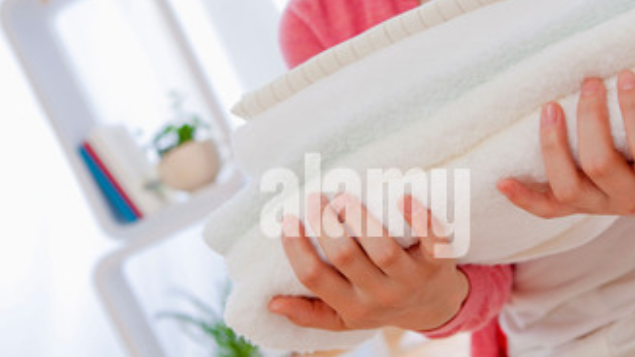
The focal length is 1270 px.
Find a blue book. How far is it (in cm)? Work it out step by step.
Location: (109, 191)
Edge pixels: (80, 148), (131, 222)
Span in pixels = √((131 - 80)² + (222 - 148)²) = 90 px
Physical span ≈ 17.8 cm
Depth = focal length × physical span / span in pixels = 1270 × 17.8 / 90 = 251.2 cm
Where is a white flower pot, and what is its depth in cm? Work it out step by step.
Location: (191, 165)
Edge pixels: (160, 177), (218, 154)
Span in pixels = √((218 - 160)² + (177 - 154)²) = 62 px
Physical span ≈ 12.5 cm
Depth = focal length × physical span / span in pixels = 1270 × 12.5 / 62 = 256.0 cm
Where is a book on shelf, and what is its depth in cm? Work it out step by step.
Location: (123, 173)
Edge pixels: (94, 129), (150, 214)
Span in pixels = √((150 - 94)² + (214 - 129)²) = 102 px
Physical span ≈ 20.2 cm
Depth = focal length × physical span / span in pixels = 1270 × 20.2 / 102 = 251.5 cm
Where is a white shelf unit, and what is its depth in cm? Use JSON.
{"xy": [167, 220], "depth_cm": 251.5}
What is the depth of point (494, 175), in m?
1.389
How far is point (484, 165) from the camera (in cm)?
138.8
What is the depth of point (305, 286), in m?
1.455
